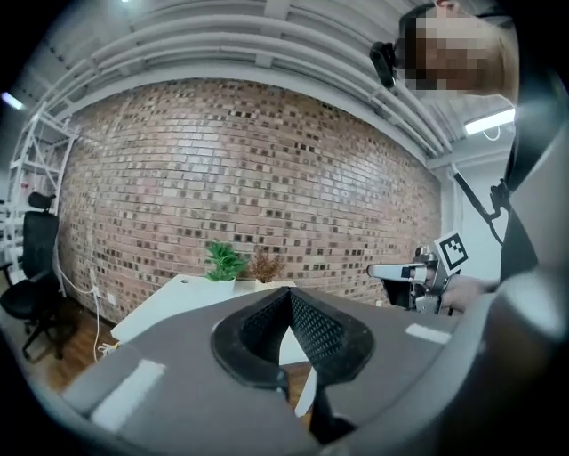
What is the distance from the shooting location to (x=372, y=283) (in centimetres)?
118.5

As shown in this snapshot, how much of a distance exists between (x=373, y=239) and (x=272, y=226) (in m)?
0.979

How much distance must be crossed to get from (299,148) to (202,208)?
0.812 m

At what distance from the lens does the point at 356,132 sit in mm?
1092

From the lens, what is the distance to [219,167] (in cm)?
79.5

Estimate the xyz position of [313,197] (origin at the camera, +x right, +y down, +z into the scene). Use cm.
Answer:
(20.0, -20.5, 97.5)

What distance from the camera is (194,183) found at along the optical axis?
756 mm

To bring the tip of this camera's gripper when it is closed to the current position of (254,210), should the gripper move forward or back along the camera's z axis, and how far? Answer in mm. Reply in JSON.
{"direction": "forward", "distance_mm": 755}

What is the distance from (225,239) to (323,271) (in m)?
0.761

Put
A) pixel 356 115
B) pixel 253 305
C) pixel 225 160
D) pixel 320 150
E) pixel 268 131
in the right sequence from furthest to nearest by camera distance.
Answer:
pixel 356 115
pixel 320 150
pixel 268 131
pixel 225 160
pixel 253 305

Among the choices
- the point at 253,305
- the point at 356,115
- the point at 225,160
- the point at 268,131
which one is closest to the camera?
the point at 253,305

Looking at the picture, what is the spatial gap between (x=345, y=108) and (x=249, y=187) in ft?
4.222

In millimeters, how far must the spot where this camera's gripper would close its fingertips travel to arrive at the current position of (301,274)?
917

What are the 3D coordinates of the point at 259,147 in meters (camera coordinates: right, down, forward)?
(-0.192, -0.546, 0.861)

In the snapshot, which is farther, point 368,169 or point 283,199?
point 368,169

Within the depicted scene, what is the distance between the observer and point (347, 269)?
3.531 ft

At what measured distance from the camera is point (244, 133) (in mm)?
829

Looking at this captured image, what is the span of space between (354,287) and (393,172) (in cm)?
133.5

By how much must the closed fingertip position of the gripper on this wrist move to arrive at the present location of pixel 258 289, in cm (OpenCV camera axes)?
(-16.4, 30.7, 58.5)

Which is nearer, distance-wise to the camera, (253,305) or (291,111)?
(253,305)

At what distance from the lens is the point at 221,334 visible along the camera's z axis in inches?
1.76

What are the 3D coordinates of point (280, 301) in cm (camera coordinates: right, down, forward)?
(-0.4, 5.5, 8.9)

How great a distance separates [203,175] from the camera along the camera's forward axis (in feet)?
2.524

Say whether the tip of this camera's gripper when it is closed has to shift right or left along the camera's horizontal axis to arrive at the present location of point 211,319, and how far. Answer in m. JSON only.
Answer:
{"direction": "left", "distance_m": 0.046}

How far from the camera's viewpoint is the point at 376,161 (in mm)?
1165

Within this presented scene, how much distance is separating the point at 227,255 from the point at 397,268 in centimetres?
67.9

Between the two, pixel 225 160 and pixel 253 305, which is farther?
pixel 225 160
